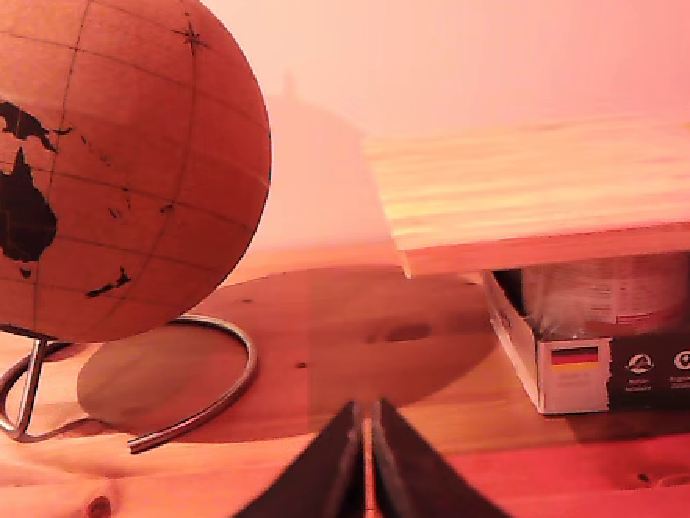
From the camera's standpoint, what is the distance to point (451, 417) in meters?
0.452

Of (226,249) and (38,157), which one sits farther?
(226,249)

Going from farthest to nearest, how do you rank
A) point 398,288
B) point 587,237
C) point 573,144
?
1. point 398,288
2. point 573,144
3. point 587,237

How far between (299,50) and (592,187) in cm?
39.9

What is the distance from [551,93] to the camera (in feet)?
2.397

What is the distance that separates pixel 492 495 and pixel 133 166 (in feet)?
0.864

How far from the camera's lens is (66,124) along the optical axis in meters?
0.367

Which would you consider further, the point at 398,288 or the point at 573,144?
the point at 398,288

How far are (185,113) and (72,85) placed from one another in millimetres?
61

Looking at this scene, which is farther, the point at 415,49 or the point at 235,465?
the point at 415,49

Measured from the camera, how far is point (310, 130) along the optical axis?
0.741 metres

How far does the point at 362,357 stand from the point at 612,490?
8.45 inches

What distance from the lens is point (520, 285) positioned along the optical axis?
19.10 inches

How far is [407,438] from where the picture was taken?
113 millimetres

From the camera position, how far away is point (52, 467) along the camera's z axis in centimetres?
44.9

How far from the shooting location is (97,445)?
1.532 feet

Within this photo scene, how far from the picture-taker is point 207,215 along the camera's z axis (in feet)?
1.404

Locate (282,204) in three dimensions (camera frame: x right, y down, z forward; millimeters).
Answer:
(-68, -60, 769)

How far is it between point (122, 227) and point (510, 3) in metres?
0.478

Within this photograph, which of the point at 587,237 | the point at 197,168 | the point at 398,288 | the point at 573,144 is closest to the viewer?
the point at 587,237

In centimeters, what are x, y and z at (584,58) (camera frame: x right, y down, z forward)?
(24.1, -20.2, 71.9)

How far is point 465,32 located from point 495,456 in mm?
454

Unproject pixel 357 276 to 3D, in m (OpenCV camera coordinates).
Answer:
(0.012, 0.017, 0.691)
